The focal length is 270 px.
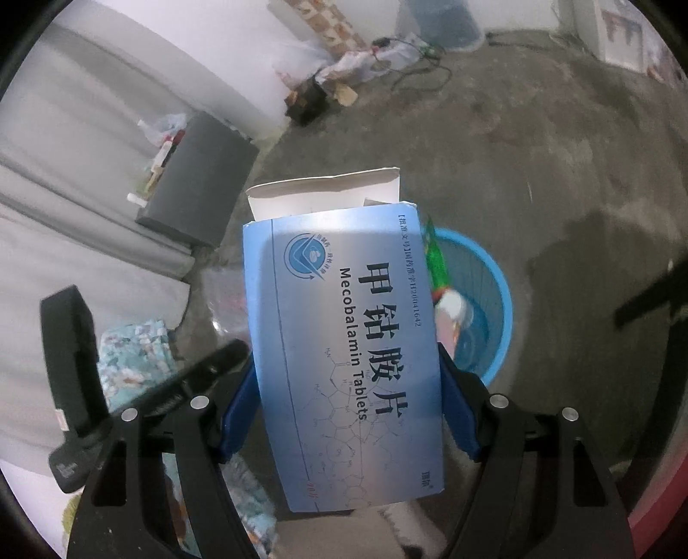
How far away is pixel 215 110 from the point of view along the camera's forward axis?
1.039 meters

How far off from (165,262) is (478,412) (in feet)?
4.662

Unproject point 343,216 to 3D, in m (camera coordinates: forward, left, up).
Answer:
(0.098, 0.003, 0.025)

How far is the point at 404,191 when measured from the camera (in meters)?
0.658

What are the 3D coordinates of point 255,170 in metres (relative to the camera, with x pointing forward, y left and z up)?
(1.160, 0.469, 0.555)

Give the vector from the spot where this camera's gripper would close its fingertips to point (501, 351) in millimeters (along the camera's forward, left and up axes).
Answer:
(135, -172, -41)

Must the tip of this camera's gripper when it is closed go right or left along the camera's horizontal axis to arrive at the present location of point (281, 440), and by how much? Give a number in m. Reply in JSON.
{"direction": "left", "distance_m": 0.027}

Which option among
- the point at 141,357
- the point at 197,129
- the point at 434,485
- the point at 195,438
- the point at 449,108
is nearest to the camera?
the point at 195,438

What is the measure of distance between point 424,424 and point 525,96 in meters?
0.917

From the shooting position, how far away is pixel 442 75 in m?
0.720

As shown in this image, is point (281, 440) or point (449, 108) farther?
point (449, 108)

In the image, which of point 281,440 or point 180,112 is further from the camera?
point 180,112

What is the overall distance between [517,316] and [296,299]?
48.5 cm

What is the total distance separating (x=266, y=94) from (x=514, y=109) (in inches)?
43.10

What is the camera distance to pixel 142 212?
84.0cm

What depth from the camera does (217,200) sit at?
1067mm

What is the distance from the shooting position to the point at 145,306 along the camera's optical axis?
38.87 inches

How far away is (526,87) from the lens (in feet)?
1.735

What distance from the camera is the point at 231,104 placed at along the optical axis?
3.240 feet

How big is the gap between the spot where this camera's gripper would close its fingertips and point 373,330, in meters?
0.043

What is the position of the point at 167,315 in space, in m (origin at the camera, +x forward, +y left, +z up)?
(1.078, 0.906, -0.159)

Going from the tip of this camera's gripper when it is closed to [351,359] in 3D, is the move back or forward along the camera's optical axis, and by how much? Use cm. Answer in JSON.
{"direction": "back", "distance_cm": 3.9}

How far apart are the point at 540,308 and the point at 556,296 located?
42 mm

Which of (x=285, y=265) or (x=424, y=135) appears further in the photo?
(x=424, y=135)

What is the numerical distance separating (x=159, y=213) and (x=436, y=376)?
1162 millimetres

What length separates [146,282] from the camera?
97.6 cm

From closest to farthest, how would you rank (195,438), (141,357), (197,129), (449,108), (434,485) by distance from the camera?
(195,438) < (434,485) < (141,357) < (449,108) < (197,129)
